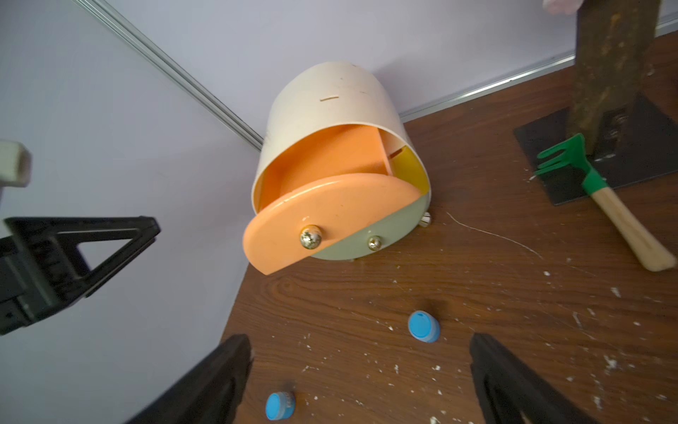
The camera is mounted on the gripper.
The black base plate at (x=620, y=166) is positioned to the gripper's right.
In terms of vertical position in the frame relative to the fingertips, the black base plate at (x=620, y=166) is further up.
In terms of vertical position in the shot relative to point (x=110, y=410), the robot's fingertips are further up.
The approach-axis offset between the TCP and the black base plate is 9 inches.
